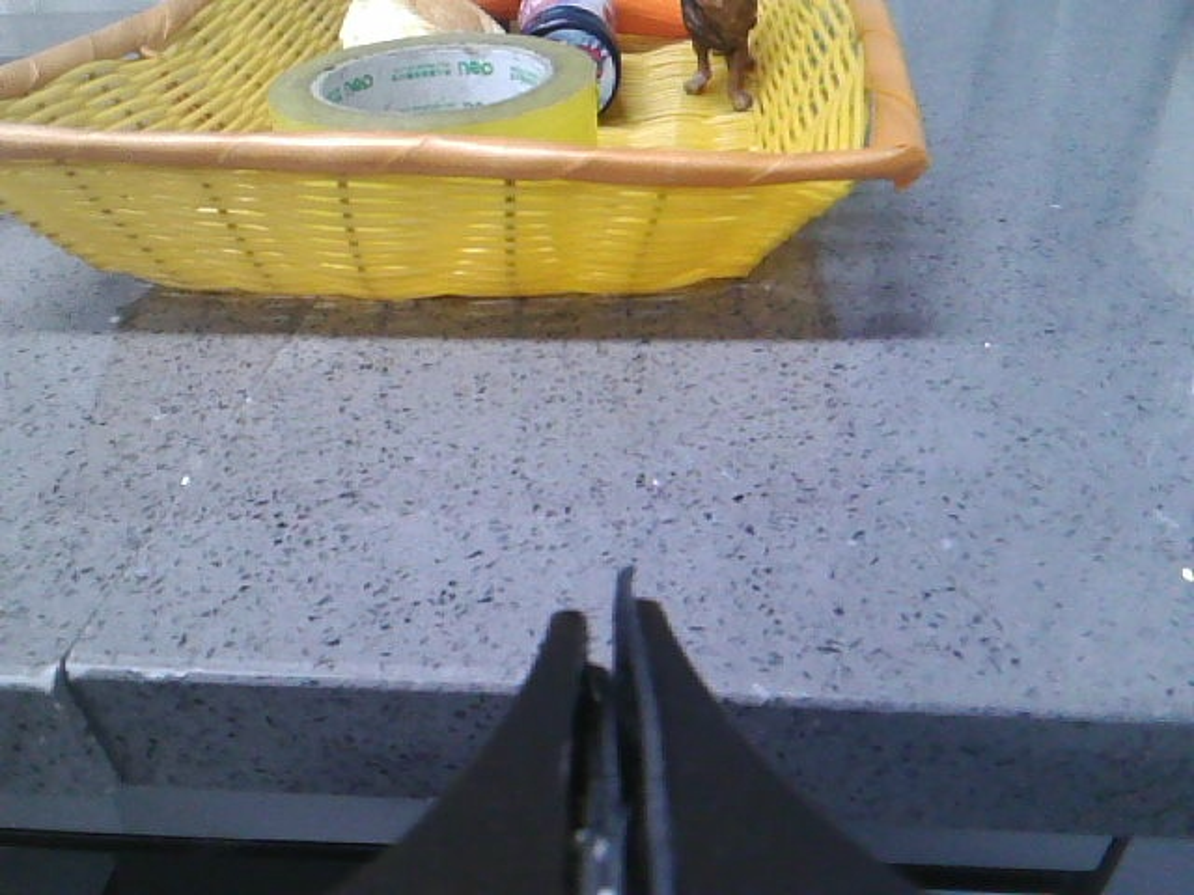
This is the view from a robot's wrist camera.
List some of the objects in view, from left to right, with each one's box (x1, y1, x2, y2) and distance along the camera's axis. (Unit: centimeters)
- yellow basket: [0, 0, 927, 298], 25.3 cm
- yellow tape roll: [269, 34, 597, 144], 34.6 cm

